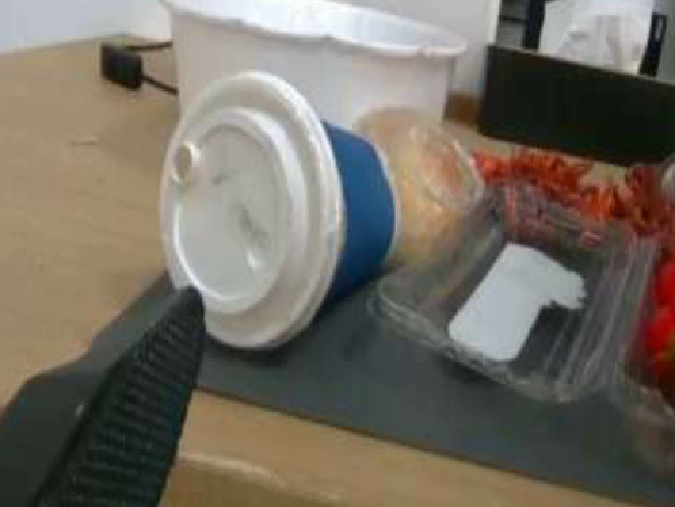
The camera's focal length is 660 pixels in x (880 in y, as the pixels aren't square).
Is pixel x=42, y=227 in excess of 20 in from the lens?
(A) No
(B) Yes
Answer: (A) No
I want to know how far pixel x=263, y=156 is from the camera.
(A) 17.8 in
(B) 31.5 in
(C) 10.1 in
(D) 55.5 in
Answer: (C) 10.1 in
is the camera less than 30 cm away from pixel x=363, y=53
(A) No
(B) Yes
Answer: (A) No
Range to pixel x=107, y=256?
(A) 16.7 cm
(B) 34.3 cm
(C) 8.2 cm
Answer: (B) 34.3 cm
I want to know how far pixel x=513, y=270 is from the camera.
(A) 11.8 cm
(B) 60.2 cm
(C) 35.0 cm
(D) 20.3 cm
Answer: (C) 35.0 cm
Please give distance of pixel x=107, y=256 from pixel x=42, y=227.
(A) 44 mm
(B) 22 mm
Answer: (A) 44 mm
